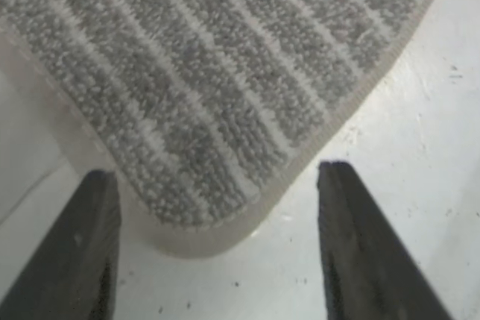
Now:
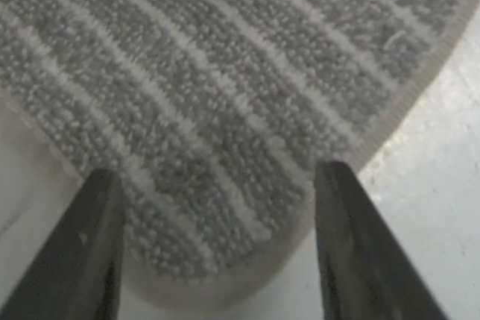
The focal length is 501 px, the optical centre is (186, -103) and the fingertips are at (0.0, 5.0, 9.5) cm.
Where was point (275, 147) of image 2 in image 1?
[266, 117]
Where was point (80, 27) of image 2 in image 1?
[108, 4]
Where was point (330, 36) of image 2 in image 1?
[316, 29]
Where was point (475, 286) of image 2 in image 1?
[417, 241]
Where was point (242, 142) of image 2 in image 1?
[239, 113]
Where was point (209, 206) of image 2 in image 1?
[207, 165]
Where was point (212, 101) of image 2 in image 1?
[216, 77]
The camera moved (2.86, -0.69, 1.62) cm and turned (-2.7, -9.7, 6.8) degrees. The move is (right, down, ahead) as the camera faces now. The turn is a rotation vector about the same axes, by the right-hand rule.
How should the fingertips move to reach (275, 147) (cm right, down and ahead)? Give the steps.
In image 1: (266, 117)
Lens distortion: small
With the camera's turn undone = (266, 117) rotated by (2.7, 9.7, -6.8) degrees = (379, 83)
Parallax in x = 379 − 275 = 104 px
Pixels from centre = 379 − 186 = 193 px
Depth = (focal length × move right − pixels from centre × move ahead) ÷ parallax = (501 × 2.86 − 193 × 1.62) ÷ 104 = (1432.86 − 312.66) ÷ 104 = 1120.2 ÷ 104 = 10.8 cm
Right of the camera ≈ 1.9 cm
Down from the camera ≈ 5.0 cm
From the fingertips = (right, down, depth) − fingertips = (1.9, 5.0, 10.8) − (0.0, 5.0, 9.5) = (1.9, 0.0, 1.3) cm
Between the fingers? maybe
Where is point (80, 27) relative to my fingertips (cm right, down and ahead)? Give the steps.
In image 1: (108, 4)
Lens distortion: small
With the camera's turn undone = (108, 4) rotated by (2.7, 9.7, -6.8) degrees = (205, -18)
Parallax in x = 205 − 80 = 125 px
Pixels from centre = 205 − 186 = 19 px
Depth = (focal length × move right − pixels from centre × move ahead) ÷ parallax = (501 × 2.86 − 19 × 1.62) ÷ 125 = (1432.86 − 30.78) ÷ 125 = 1402.08 ÷ 125 = 11.2 cm
Right of the camera ≈ -2.4 cm
Down from the camera ≈ 2.7 cm
From the fingertips = (right, down, depth) − fingertips = (-2.4, 2.7, 11.2) − (0.0, 5.0, 9.5) = (-2.4, -2.3, 1.7) cm
Between the fingers? no
